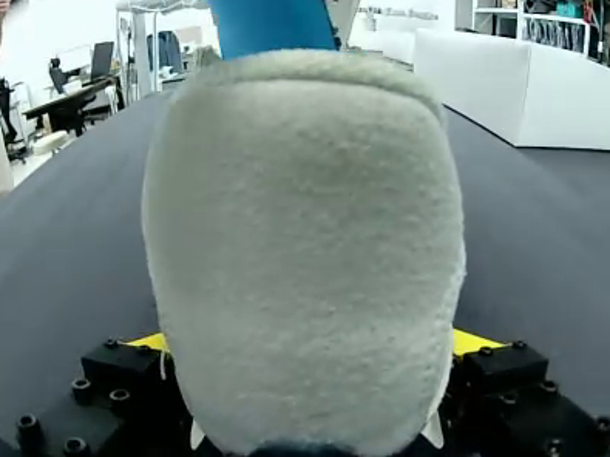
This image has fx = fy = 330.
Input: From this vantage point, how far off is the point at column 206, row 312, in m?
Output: ~0.055 m
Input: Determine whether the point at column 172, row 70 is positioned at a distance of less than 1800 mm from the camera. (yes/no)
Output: No
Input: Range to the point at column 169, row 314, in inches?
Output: ~2.3 in
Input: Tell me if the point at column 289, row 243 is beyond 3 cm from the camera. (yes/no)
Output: Yes
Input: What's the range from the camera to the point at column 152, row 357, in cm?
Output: ~7.5 cm
